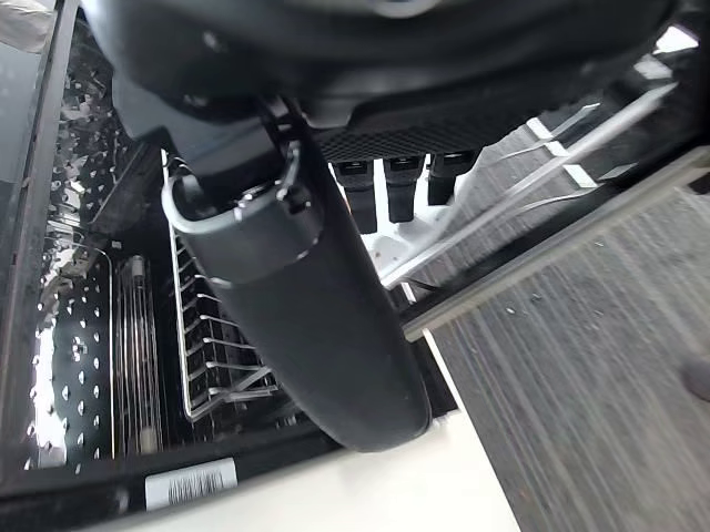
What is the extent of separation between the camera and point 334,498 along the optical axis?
293 millimetres

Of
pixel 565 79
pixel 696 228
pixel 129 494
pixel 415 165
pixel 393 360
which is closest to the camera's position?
pixel 565 79

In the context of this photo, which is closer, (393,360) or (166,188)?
(166,188)

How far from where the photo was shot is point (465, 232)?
0.168 metres

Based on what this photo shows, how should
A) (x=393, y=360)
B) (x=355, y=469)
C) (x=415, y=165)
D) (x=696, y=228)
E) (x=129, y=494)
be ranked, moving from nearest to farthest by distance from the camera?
(x=393, y=360), (x=415, y=165), (x=129, y=494), (x=355, y=469), (x=696, y=228)

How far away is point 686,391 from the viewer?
0.453 metres

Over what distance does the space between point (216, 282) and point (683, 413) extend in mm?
642

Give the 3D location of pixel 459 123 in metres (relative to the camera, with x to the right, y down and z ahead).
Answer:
(0.022, -0.032, 0.068)

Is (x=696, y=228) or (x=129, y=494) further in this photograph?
(x=696, y=228)

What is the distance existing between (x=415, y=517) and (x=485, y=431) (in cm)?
30.0

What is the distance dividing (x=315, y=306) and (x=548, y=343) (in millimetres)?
611

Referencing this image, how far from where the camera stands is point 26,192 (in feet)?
0.775

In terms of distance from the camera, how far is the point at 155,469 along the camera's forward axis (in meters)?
0.205

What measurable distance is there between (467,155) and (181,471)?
24.5cm

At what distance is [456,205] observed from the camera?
16.9 centimetres

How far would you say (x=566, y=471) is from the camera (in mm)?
518

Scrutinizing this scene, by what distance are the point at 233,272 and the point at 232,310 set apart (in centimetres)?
1.0

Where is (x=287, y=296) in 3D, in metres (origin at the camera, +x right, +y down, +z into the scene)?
(-0.013, 0.004, 0.066)

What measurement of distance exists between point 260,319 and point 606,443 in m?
0.629

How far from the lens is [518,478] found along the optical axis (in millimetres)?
555

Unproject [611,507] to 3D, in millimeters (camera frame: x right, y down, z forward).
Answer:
(373, 332, 477)

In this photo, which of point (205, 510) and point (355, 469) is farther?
point (355, 469)

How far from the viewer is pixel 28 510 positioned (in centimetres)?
15.3
